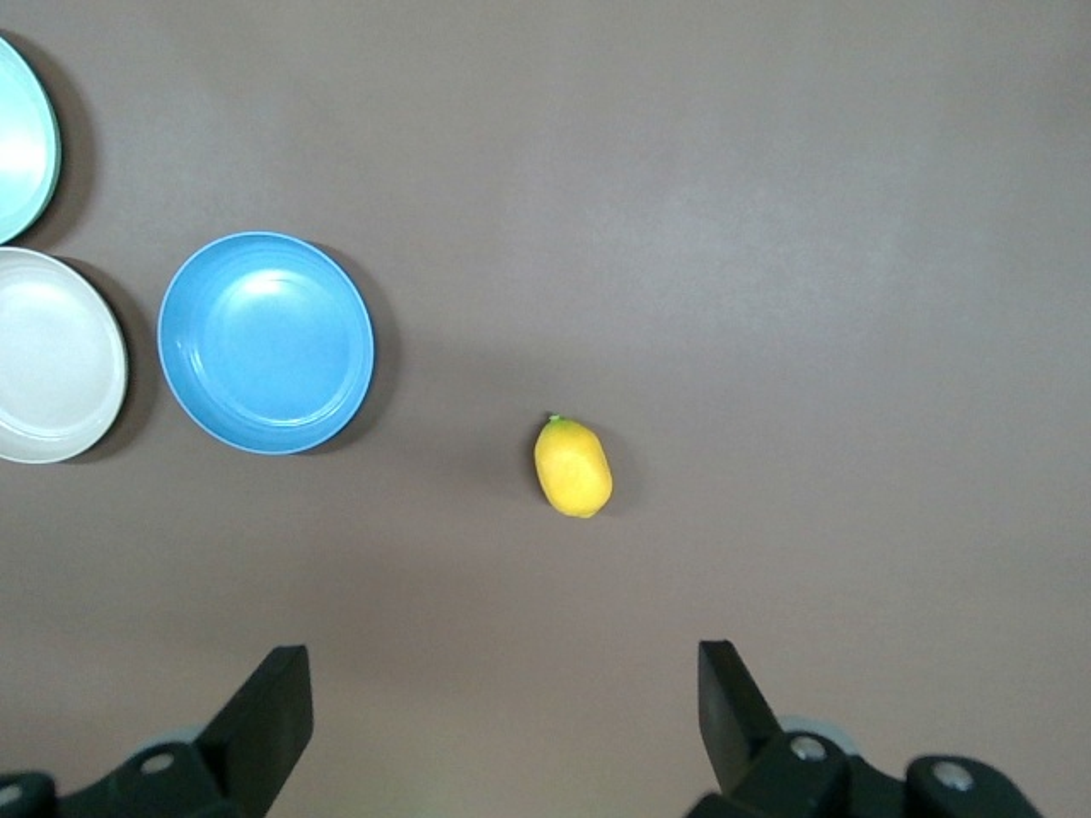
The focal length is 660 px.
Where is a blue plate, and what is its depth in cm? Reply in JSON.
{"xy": [266, 341], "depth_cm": 59.8}
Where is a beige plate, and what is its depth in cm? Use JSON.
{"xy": [51, 357], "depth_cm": 61.3}
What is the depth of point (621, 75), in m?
0.548
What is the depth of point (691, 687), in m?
0.635
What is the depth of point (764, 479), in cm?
59.6
